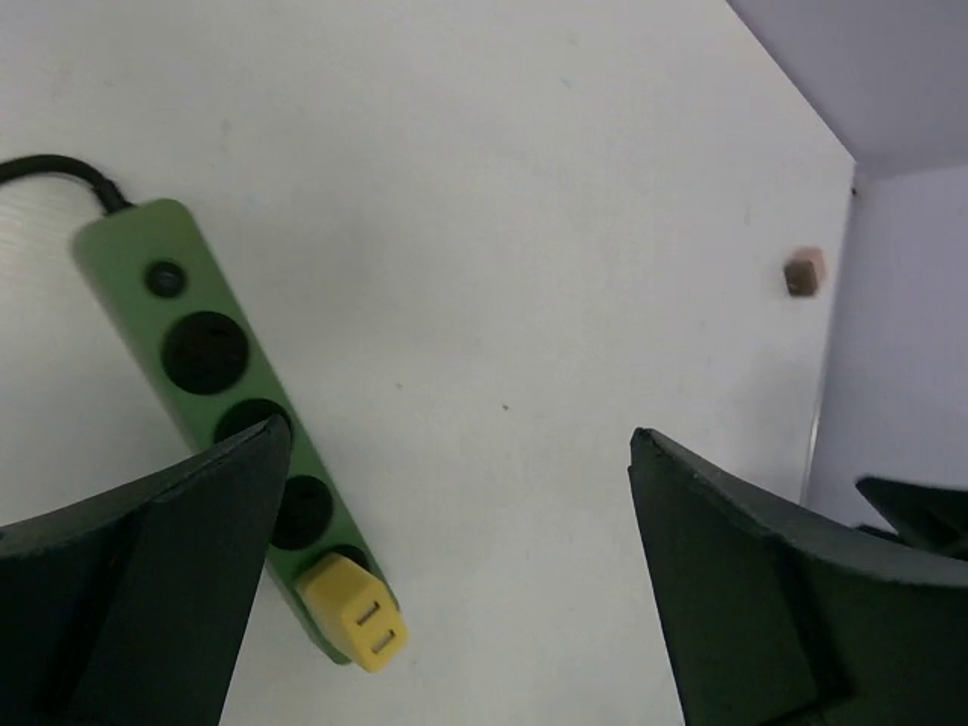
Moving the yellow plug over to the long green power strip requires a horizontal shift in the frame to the left.
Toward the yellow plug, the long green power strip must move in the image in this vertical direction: down.
